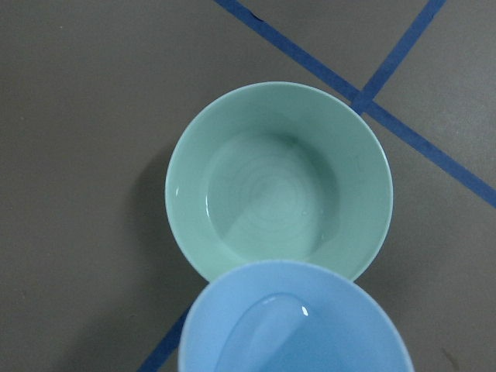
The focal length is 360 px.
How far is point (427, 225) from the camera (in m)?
0.23
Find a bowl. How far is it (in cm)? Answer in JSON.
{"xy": [280, 174], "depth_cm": 23.1}
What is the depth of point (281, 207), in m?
0.23
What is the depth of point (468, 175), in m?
0.23
